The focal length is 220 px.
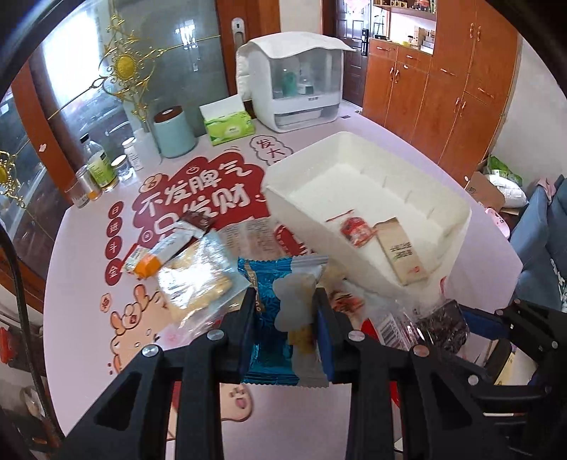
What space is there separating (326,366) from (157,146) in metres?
0.659

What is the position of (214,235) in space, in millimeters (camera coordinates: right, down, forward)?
(-103, -6, 323)

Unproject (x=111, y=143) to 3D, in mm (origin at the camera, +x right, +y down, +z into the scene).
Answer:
(-512, -289, 455)

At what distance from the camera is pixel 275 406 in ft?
0.698

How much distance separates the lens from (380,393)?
47mm

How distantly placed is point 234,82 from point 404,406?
0.766 m

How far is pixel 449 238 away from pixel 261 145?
493 mm

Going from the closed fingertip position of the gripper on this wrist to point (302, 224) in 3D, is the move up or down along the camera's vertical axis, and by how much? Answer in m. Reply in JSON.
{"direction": "up", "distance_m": 0.057}

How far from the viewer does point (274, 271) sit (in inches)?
4.30

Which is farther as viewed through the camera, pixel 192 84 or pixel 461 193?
pixel 192 84

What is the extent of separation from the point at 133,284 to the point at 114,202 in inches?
11.54

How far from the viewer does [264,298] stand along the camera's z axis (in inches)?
4.01

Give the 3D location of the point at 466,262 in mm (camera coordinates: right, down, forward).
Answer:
(358, 43, 308)

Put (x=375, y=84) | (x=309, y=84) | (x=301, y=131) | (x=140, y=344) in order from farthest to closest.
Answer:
(x=375, y=84) → (x=301, y=131) → (x=309, y=84) → (x=140, y=344)

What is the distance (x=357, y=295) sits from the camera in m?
0.264

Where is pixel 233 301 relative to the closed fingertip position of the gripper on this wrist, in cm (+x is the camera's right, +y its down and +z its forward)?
(-5.9, 4.1, 12.6)

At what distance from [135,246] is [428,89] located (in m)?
2.062

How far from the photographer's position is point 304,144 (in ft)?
1.736

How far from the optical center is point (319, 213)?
381 mm

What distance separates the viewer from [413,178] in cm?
34.7

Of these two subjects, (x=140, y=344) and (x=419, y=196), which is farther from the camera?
(x=419, y=196)

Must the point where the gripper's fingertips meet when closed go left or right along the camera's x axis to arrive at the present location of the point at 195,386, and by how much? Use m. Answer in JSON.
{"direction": "left", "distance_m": 0.025}

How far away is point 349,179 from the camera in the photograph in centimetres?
43.5

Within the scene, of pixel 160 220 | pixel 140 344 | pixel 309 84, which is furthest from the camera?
pixel 309 84

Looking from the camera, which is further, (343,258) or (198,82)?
(198,82)

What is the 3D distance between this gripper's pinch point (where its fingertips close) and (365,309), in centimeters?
15.9

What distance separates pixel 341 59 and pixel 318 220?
1.740 ft
